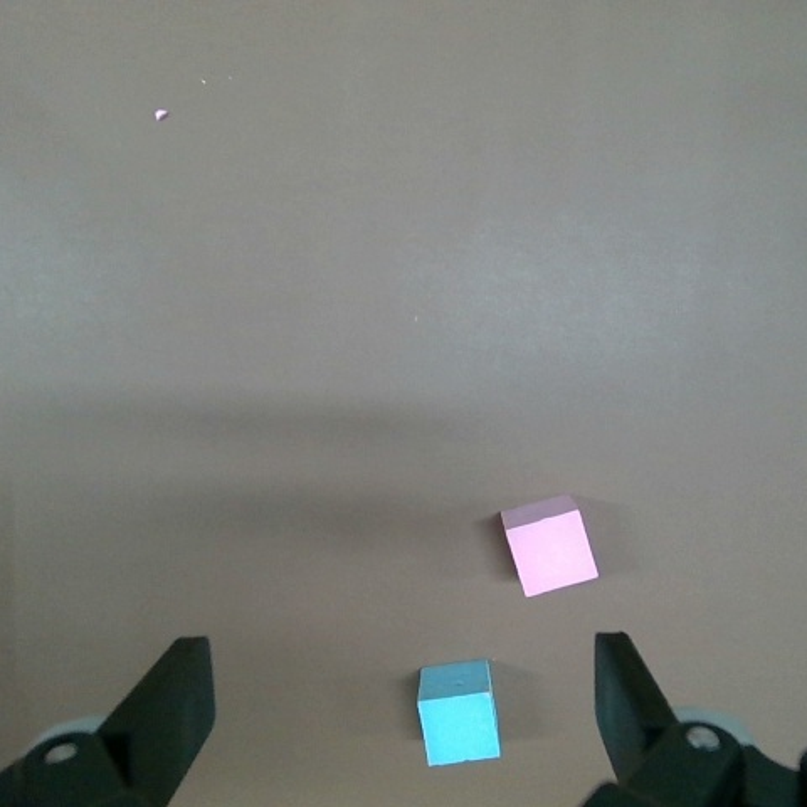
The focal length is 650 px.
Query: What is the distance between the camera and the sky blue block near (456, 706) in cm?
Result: About 53.5 cm
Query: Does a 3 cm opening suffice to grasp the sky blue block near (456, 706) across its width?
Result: No
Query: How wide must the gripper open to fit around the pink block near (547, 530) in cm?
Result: About 6.1 cm
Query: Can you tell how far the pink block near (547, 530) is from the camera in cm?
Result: About 52.2 cm
